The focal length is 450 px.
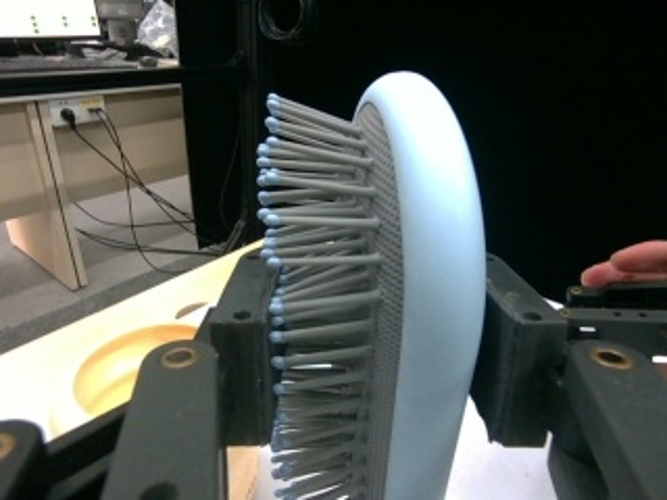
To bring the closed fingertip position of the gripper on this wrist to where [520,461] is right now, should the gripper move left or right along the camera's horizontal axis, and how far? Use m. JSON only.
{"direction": "right", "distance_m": 0.122}

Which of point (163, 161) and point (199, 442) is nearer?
point (199, 442)

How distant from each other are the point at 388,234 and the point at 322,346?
26 millimetres

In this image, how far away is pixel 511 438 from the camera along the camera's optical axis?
82 mm

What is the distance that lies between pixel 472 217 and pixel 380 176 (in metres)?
0.020

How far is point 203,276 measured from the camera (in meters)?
0.556

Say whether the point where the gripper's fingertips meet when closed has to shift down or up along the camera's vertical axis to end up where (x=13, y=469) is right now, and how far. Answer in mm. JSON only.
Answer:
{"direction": "down", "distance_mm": 18}

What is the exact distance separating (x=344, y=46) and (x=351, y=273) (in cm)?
124.7

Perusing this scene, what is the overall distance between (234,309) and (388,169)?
3.8 cm

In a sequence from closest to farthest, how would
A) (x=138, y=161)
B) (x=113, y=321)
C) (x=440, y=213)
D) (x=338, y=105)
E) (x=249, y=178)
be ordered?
(x=440, y=213)
(x=113, y=321)
(x=338, y=105)
(x=249, y=178)
(x=138, y=161)

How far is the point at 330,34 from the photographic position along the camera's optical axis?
4.002 ft

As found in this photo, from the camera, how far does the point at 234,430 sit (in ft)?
0.261

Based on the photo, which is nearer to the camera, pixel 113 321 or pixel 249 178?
pixel 113 321

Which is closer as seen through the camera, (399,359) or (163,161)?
(399,359)

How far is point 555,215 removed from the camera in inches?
41.25

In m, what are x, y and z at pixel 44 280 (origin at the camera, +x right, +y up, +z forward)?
(-1.101, -0.115, 1.703)

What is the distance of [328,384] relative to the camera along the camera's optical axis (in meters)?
0.089

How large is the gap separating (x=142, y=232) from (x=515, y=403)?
2208mm

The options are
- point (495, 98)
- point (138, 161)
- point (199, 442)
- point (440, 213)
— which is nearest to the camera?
point (199, 442)

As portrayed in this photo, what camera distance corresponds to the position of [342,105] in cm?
127.5

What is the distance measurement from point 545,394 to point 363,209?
48 mm

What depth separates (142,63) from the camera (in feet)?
5.357

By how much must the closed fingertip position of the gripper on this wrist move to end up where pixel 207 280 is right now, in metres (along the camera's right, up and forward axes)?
(-0.161, -0.029, 0.431)

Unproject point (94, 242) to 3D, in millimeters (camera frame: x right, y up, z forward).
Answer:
(-1045, 32, 1963)

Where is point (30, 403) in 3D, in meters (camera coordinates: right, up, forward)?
(-0.231, -0.117, 0.339)

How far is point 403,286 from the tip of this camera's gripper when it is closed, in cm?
3.7

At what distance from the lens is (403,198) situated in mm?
78
